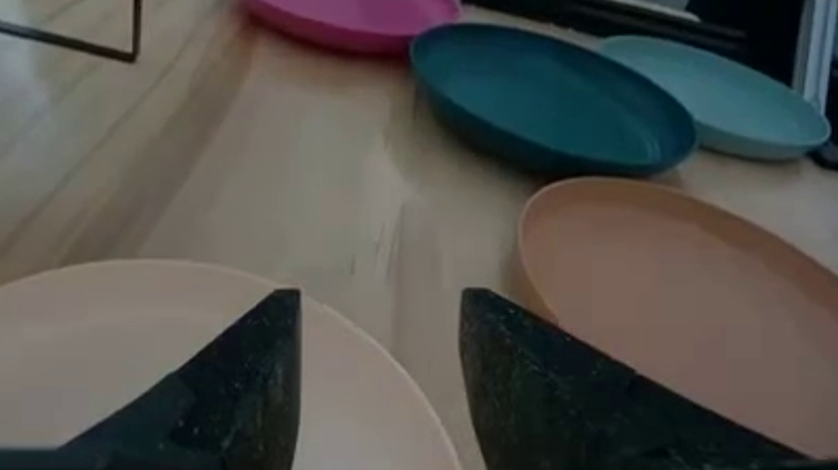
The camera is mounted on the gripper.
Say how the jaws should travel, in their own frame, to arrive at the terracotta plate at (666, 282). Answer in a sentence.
Using the gripper's own axes, the move from the fingertips to the terracotta plate at (666, 282) is 16.0 centimetres to the right, 9.8 centimetres down and 21.3 centimetres forward.

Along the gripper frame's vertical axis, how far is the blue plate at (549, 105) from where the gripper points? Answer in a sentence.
The up/down move of the end effector in its own frame that lines it up with the blue plate at (549, 105) is 4.1 centimetres down.

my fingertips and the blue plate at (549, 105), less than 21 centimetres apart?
No

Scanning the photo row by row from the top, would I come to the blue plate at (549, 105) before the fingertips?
Yes.

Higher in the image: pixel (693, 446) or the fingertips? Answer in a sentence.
The fingertips are higher in the image.

